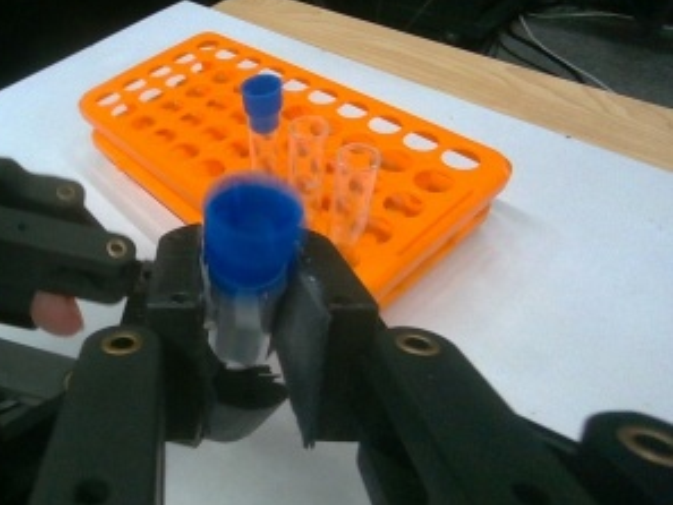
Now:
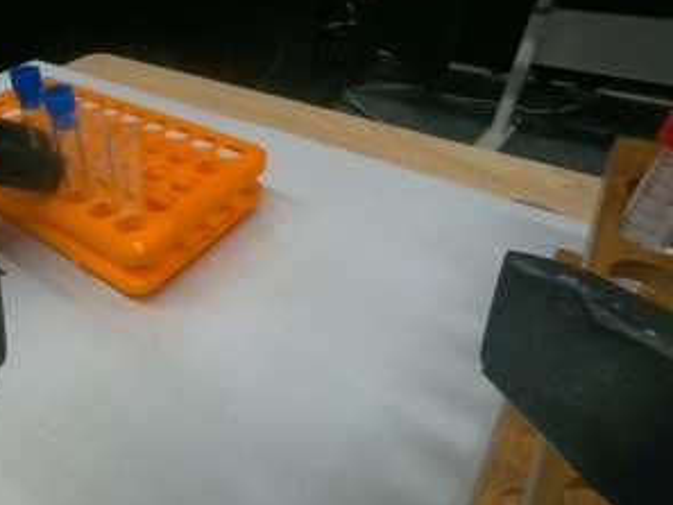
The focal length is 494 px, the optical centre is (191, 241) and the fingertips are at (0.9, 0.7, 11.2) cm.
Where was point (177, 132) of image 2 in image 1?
[385, 122]
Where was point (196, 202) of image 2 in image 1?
[425, 233]
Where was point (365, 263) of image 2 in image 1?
[641, 329]
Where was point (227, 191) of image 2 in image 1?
[463, 218]
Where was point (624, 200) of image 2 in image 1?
out of view
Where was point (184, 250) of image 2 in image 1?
[398, 289]
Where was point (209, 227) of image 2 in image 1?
[428, 259]
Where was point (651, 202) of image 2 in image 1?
out of view
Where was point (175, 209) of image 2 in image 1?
[400, 241]
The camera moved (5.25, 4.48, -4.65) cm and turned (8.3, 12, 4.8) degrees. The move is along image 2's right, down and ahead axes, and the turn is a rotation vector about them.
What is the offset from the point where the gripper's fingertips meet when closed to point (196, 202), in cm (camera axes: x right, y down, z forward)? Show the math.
In image 1: (425, 233)
Lens distortion: small
Without the rotation = (425, 233) rotated by (-8.3, -12, -4.8) degrees = (311, 289)
Shift in x = 311 − 196 = 115 px
Pixels from centre = 311 − 191 = 120 px
Depth = (focal length × move right − pixels from centre × move ahead) ÷ shift = (494 × 5.25 − 120 × (-4.65)) ÷ 115 = (2593.5 − (-558)) ÷ 115 = 3151.5 ÷ 115 = 27.4 cm
Right of the camera = (x − centre x) × depth ÷ focal length = (196 − 191) × 27.4 ÷ 494 = 0.3 cm
Down from the camera = (y − centre y) × depth ÷ focal length = (202 − 241) × 27.4 ÷ 494 = -2.2 cm
Offset = (right, down, depth) − fingertips = (0.3, -2.2, 27.4) − (0.9, 0.7, 11.2) = (-0.6, -2.9, 16.2) cm
If I closed now, would that point be between the fingertips? no
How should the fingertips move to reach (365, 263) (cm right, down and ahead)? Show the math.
In image 1: (641, 329)
Lens distortion: small
Without the rotation = (641, 329) rotated by (-8.3, -12, -4.8) degrees = (497, 356)
Shift in x = 497 − 365 = 132 px
Pixels from centre = 497 − 191 = 306 px
Depth = (focal length × move right − pixels from centre × move ahead) ÷ shift = (494 × 5.25 − 306 × (-4.65)) ÷ 132 = (2593.5 − (-1422.9)) ÷ 132 = 4016.4 ÷ 132 = 30.4 cm
Right of the camera = (x − centre x) × depth ÷ focal length = (365 − 191) × 30.4 ÷ 494 = 10.7 cm
Down from the camera = (y − centre y) × depth ÷ focal length = (263 − 241) × 30.4 ÷ 494 = 1.4 cm
Offset = (right, down, depth) − fingertips = (10.7, 1.4, 30.4) − (0.9, 0.7, 11.2) = (9.8, 0.7, 19.2) cm
If I closed now, would that point be between the fingertips? no
